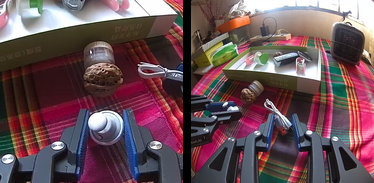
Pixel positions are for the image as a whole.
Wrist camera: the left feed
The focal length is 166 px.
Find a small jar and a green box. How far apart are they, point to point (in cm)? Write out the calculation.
Small jar: at (98, 54), depth ~ 13.8 cm
Green box: at (62, 42), depth ~ 14.3 cm
Gap across the image ~ 3.5 cm
Depth gap = 14.3 - 13.8 = 0.5 cm
Total distance = sqrt(gap across the image**2 + depth gap**2) = sqrt(3.5**2 + 0.5**2) = 3.5 cm
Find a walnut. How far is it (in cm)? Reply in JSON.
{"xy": [102, 78], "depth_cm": 12.5}
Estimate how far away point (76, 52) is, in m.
0.162
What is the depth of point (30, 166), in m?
0.065
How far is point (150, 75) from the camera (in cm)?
15.0
